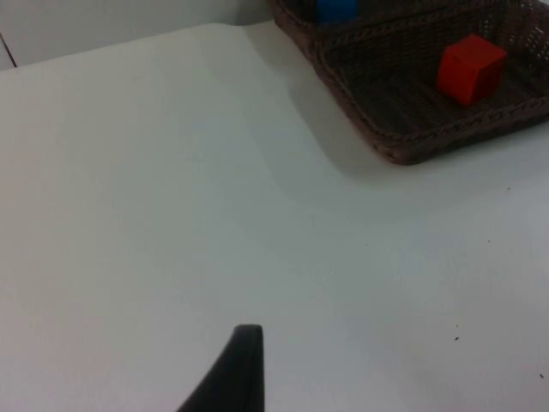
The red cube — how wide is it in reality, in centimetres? Roughly 7.0 cm.
